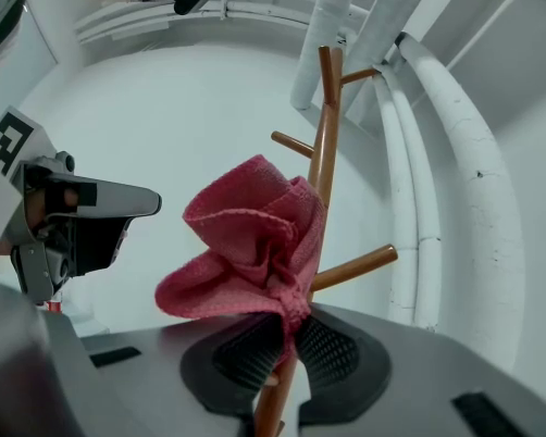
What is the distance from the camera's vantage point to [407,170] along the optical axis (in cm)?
30.1

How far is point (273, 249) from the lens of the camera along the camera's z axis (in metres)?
0.104

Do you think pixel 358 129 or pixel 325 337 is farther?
pixel 358 129

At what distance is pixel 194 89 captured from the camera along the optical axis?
2.374 ft

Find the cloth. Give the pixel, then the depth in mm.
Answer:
(250, 238), 99 mm

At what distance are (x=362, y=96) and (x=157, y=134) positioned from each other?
99.9 cm

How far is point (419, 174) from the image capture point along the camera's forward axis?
10.25 inches

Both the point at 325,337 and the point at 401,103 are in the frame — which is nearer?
the point at 325,337

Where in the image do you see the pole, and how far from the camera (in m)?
[325, 129], 0.213 m

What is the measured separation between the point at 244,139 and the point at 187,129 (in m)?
0.264

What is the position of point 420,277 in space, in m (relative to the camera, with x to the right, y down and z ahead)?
(0.255, 0.104, 0.210)

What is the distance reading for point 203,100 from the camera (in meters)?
0.704

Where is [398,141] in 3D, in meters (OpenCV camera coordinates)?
(0.325, -0.208, 0.338)

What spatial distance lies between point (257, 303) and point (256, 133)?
725 millimetres

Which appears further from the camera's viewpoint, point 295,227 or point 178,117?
point 178,117

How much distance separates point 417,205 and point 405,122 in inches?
9.49

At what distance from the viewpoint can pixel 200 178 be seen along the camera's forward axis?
1.938ft

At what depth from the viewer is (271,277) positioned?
0.340 feet

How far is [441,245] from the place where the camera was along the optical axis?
20.2 cm
